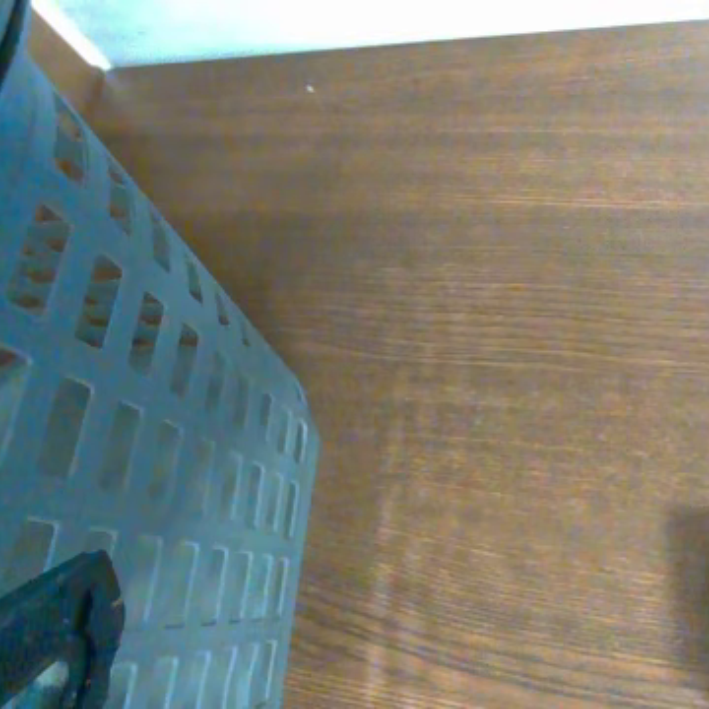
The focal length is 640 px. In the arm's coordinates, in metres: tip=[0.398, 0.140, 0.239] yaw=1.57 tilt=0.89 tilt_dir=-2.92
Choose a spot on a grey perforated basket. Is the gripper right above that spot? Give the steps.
Grey perforated basket: at (79, 416)
Where the gripper would land: (566, 615)
Error right in the picture ≈ -0.105 m
Error up in the picture ≈ 0.043 m
Picture right, in the arm's axes = (cos(yaw), sin(yaw)) = (cos(1.57), sin(1.57)) = (0.001, 1.000)
Picture up, in the arm's axes = (-sin(yaw), cos(yaw)) = (-1.000, 0.001)
Move = error right × picture right + error up × picture up = -0.105 × (0.001, 1.000) + 0.043 × (-1.000, 0.001) = (-0.043, -0.105) m
Goal = tip + move = (0.398, 0.140) + (-0.043, -0.105) = (0.355, 0.035) m
Length of the move = √((-0.043)² + (-0.105)²) = 0.113 m
Lined up (within 0.02 m)? 0.113 ≥ 0.02, so no
